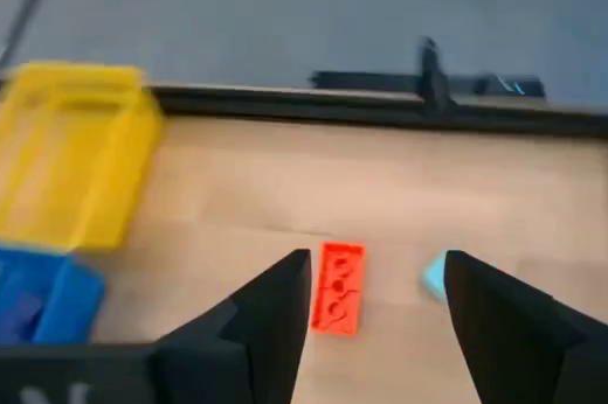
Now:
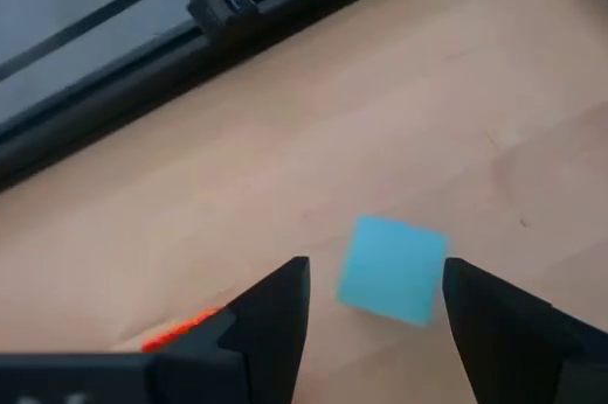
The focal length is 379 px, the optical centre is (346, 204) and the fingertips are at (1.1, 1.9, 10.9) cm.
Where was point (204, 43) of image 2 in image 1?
[420, 116]
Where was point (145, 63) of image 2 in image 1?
[385, 108]
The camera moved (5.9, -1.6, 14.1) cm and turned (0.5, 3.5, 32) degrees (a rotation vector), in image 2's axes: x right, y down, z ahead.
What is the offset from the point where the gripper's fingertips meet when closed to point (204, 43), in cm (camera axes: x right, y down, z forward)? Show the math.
Match in image 1: (420, 116)
Lens distortion: small
With the camera's turn undone = (420, 116) rotated by (-0.5, -3.5, -32) degrees = (341, 100)
Parallax in x = 341 - 204 = 137 px
Pixels from centre = 341 - 346 = -5 px
Depth = (focal length × move right - pixels from centre × move ahead) / parallax = (379 × 5.9 - (-5) × 14.1) / 137 = (2236.1 - (-70.5)) / 137 = 2306.6 / 137 = 16.8 cm
Right of the camera = (x - centre x) × depth / focal length = (204 - 346) × 16.8 / 379 = -6.3 cm
Down from the camera = (y - centre y) × depth / focal length = (43 - 204) × 16.8 / 379 = -7.1 cm
Offset = (right, down, depth) - fingertips = (-6.3, -7.1, 16.8) - (1.1, 1.9, 10.9) = (-7.4, -9.0, 5.9) cm
If I closed now, would that point be between the fingertips? no
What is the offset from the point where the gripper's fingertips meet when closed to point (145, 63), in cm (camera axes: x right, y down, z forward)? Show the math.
Match in image 1: (385, 108)
Lens distortion: small
With the camera's turn undone = (385, 108) rotated by (-0.5, -3.5, -32) degrees = (307, 112)
Parallax in x = 307 - 145 = 162 px
Pixels from centre = 307 - 346 = -39 px
Depth = (focal length × move right - pixels from centre × move ahead) / parallax = (379 × 5.9 - (-39) × 14.1) / 162 = (2236.1 - (-549.9)) / 162 = 2786 / 162 = 17.2 cm
Right of the camera = (x - centre x) × depth / focal length = (145 - 346) × 17.2 / 379 = -9.1 cm
Down from the camera = (y - centre y) × depth / focal length = (63 - 204) × 17.2 / 379 = -6.4 cm
Offset = (right, down, depth) - fingertips = (-9.1, -6.4, 17.2) - (1.1, 1.9, 10.9) = (-10.2, -8.3, 6.3) cm
If I closed now, would that point be between the fingertips? no
